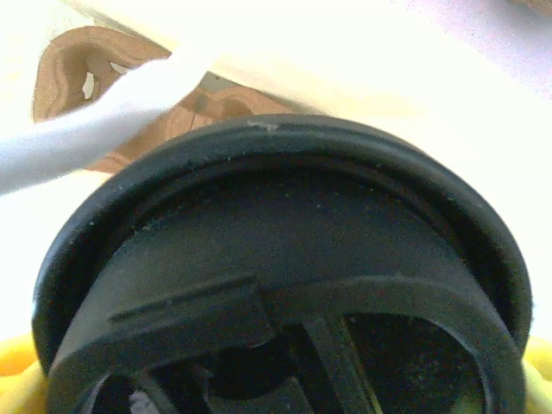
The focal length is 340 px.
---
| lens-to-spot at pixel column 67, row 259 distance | 71 mm. |
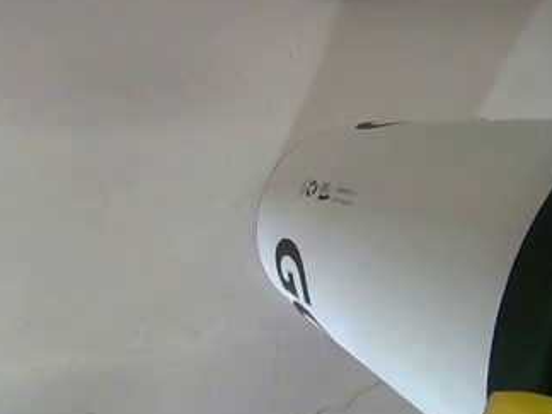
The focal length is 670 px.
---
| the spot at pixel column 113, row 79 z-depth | 177 mm. |
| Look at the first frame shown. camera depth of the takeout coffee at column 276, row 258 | 54 mm. |
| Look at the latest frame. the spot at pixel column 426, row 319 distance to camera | 138 mm. |
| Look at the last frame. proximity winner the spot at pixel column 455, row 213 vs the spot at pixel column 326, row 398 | The spot at pixel column 455, row 213. |
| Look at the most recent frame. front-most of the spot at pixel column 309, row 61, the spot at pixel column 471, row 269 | The spot at pixel column 471, row 269. |
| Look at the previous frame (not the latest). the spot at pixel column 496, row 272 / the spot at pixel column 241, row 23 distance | 294 mm. |
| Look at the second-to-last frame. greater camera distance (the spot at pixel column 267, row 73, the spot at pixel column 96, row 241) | The spot at pixel column 267, row 73. |
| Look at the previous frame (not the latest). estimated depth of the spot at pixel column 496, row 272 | 75 mm. |
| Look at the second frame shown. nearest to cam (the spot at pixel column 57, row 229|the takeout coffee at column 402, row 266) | The takeout coffee at column 402, row 266. |
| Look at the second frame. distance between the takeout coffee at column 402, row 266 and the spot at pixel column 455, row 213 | 16 mm. |
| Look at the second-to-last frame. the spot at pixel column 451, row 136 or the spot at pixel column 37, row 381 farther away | The spot at pixel column 451, row 136. |
